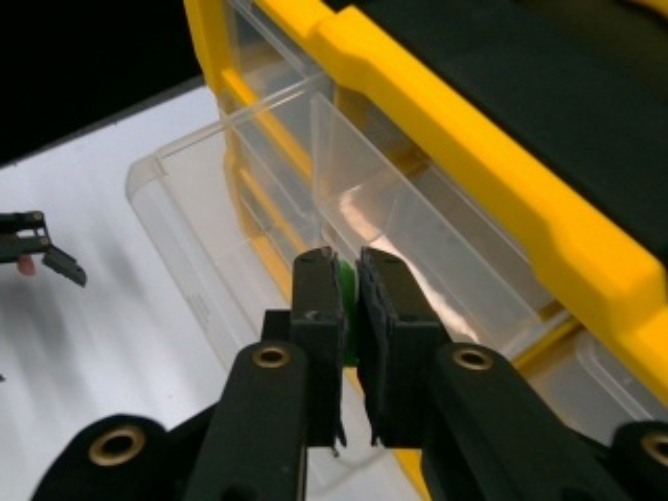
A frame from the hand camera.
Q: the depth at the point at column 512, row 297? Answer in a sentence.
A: The point at column 512, row 297 lies at roughly 0.14 m from the camera.
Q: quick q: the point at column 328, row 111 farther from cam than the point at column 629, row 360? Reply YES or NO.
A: YES
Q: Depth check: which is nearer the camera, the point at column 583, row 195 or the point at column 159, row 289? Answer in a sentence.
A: The nearer to the camera, of the point at column 583, row 195 and the point at column 159, row 289, is the point at column 583, row 195.
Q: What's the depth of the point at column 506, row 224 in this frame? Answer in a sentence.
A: The point at column 506, row 224 is at a depth of 0.13 m.
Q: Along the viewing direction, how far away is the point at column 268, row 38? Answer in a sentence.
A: The z-distance from the camera to the point at column 268, row 38 is 0.18 m.
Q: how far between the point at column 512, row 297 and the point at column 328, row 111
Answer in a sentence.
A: The real-world distance between the point at column 512, row 297 and the point at column 328, row 111 is approximately 0.09 m.
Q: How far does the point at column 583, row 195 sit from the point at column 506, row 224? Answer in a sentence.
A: The vector from the point at column 506, row 224 to the point at column 583, row 195 has a length of 0.02 m.
